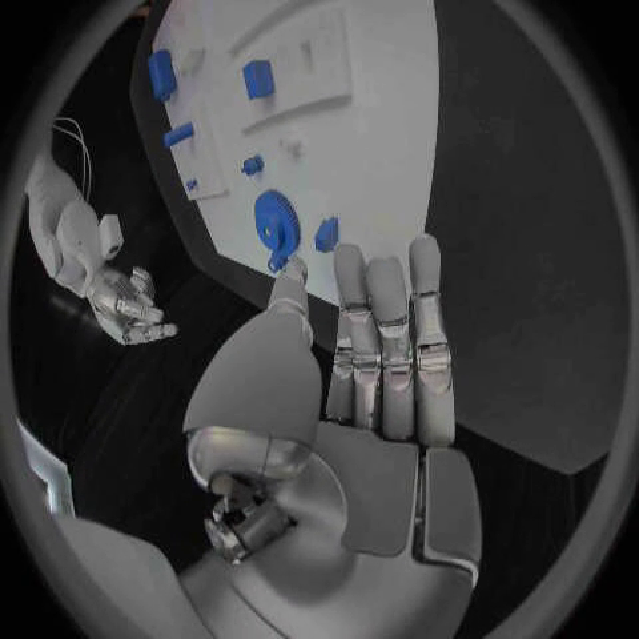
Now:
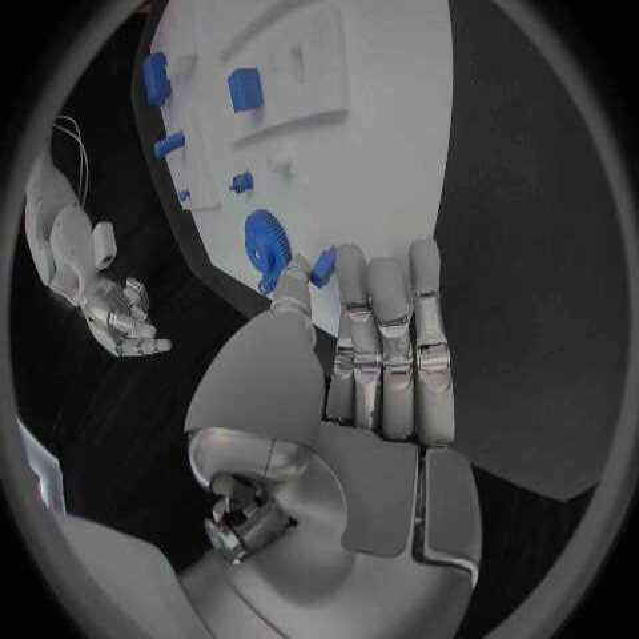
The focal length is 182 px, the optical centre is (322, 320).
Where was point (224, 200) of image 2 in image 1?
[233, 185]
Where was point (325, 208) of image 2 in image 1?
[332, 184]
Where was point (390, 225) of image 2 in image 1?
[392, 197]
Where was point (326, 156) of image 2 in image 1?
[333, 137]
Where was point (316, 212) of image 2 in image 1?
[323, 189]
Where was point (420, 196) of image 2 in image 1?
[417, 168]
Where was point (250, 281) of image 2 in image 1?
[258, 263]
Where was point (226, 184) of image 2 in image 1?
[236, 168]
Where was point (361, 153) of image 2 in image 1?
[364, 133]
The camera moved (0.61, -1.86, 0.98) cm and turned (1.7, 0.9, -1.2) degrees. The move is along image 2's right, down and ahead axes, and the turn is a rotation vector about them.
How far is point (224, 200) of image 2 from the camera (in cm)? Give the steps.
Same point in image 1: (233, 185)
Lens distortion: too large to triangulate
Depth by eye: about 19.7 cm
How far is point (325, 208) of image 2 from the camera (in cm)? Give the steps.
Same point in image 1: (332, 184)
Lens distortion: too large to triangulate
Depth by eye: about 13.8 cm
